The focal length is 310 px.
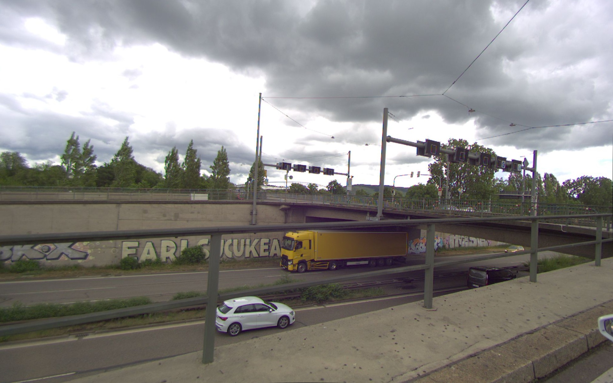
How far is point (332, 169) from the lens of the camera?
61893 millimetres

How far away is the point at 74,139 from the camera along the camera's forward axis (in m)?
36.3

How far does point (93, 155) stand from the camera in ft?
139

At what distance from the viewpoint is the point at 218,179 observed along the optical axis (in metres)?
43.8

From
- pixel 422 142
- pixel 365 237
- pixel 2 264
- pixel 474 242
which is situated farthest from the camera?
pixel 474 242

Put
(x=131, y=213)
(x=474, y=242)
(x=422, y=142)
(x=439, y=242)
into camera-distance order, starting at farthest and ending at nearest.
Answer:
(x=474, y=242), (x=439, y=242), (x=131, y=213), (x=422, y=142)

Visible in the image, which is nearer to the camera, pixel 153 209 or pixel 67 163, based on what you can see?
pixel 153 209

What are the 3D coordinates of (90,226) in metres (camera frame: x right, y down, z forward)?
(-19.29, 2.76, 27.81)

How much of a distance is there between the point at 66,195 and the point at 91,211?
7.05 metres

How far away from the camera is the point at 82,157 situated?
136ft

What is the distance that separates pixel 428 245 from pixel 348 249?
23.2 m

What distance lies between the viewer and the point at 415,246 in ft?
162

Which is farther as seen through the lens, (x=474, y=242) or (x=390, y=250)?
(x=474, y=242)

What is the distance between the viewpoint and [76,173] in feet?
117

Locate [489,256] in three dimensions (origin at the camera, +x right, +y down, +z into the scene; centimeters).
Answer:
(2737, 910, 4756)

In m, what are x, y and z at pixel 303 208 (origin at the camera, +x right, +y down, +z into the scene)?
(-0.66, 1.75, 38.57)

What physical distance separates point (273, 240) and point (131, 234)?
14.6m

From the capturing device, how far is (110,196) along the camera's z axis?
34.0 meters

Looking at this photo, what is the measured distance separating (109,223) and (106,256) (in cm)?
289

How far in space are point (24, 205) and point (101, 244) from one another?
625 cm

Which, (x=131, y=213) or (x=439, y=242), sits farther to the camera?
(x=439, y=242)

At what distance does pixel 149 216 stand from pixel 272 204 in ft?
42.4

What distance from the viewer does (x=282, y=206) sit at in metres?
37.2
